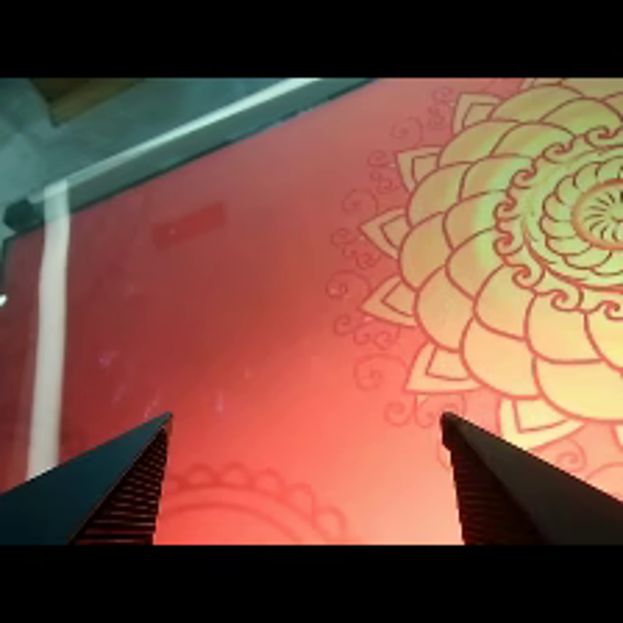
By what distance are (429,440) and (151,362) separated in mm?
308

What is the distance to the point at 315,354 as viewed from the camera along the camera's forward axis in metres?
0.635

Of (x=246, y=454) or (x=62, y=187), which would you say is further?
(x=62, y=187)

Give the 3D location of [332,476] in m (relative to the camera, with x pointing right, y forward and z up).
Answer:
(0.036, 0.568, -0.132)

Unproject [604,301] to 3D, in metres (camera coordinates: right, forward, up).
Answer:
(0.256, 0.545, 0.017)

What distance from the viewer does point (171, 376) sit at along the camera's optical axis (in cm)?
68.5

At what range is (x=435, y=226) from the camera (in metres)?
0.652

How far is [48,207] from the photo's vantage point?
91.8 centimetres

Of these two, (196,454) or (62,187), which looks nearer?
(196,454)

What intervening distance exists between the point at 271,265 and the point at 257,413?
6.57 inches

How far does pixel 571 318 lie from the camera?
55.0 centimetres

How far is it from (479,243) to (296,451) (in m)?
0.257

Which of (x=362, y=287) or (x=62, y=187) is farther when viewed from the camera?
(x=62, y=187)

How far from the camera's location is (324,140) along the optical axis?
2.511ft

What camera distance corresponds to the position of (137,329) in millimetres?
734

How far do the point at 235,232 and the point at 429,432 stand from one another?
33.1cm

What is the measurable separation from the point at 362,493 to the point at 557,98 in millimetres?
432

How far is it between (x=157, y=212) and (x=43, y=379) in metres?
0.240

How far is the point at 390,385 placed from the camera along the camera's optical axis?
58.7cm

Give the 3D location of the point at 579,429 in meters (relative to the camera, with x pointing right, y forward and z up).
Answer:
(0.219, 0.504, -0.081)

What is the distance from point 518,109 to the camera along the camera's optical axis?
26.54 inches
